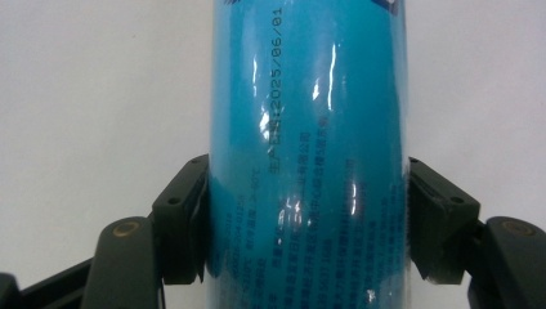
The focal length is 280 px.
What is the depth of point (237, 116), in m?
0.069
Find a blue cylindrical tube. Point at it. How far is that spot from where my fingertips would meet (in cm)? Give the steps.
Where the fingertips would meet: at (298, 170), depth ≈ 11.2 cm
Blue cylindrical tube: at (309, 169), depth ≈ 6.3 cm
Ahead = object depth − fingertip depth = 6.3 − 11.2 = -4.9 cm
Right of the fingertips ≈ -0.2 cm
Down from the fingertips ≈ -0.3 cm
Distance = √(ahead² + right² + down²) = √((-4.9)² + (-0.2)² + (-0.3)²) = 4.9 cm
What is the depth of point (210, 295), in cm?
7.5
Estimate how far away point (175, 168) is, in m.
0.132
